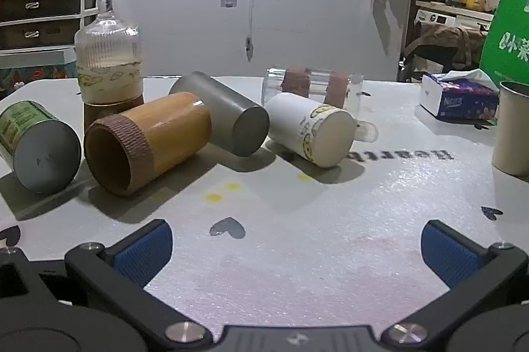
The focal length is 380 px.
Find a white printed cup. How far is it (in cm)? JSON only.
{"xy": [312, 130], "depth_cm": 38.7}
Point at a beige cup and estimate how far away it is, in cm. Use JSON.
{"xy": [526, 109], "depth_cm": 38.7}
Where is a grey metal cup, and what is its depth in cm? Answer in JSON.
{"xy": [239, 123], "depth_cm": 39.6}
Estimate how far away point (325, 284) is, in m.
0.25
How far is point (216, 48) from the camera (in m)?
1.31
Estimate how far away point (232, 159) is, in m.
0.42
